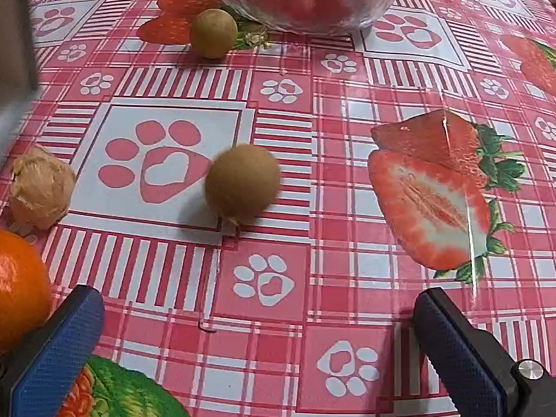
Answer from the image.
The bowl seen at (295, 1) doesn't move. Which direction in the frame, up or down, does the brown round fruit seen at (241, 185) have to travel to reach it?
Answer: up
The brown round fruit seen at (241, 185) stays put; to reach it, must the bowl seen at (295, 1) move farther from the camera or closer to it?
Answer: closer
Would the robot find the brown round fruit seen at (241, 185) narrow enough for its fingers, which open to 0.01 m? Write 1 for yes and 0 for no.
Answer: 0
